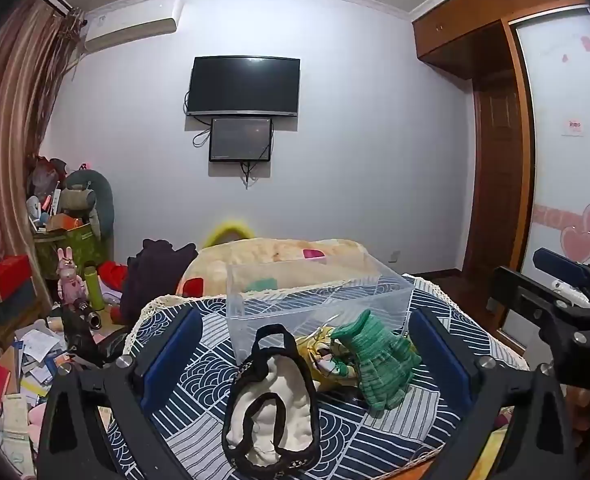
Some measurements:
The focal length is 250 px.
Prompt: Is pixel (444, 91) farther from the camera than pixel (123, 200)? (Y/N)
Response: Y.

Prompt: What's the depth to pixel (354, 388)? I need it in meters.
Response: 0.24 m.

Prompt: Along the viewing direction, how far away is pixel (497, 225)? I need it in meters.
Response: 1.61 m.

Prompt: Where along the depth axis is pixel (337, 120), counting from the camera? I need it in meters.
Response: 1.60 m.

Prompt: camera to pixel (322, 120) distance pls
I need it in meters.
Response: 1.58 m.

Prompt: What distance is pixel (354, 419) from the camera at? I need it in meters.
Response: 0.20 m.

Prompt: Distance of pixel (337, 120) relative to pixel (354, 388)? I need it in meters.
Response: 1.71 m.

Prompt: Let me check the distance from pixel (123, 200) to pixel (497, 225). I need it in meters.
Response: 2.94 m.

